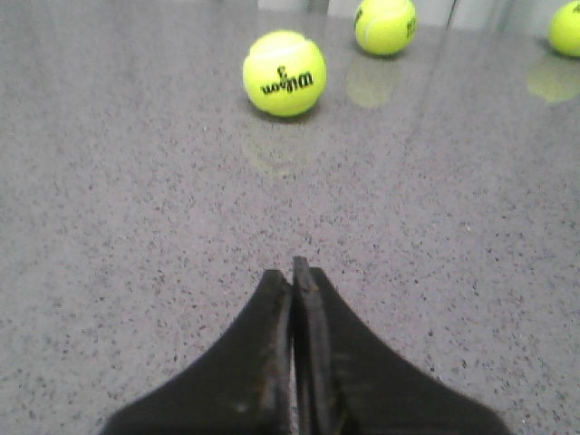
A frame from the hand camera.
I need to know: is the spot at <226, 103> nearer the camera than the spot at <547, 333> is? No.
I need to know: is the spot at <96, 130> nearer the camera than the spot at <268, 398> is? No.
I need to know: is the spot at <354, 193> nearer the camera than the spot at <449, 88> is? Yes.
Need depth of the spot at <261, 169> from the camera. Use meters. 0.337 metres.
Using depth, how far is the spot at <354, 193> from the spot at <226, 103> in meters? 0.164 metres.
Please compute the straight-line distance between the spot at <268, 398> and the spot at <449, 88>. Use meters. 0.457 metres.
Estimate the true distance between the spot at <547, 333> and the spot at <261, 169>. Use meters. 0.209 metres.
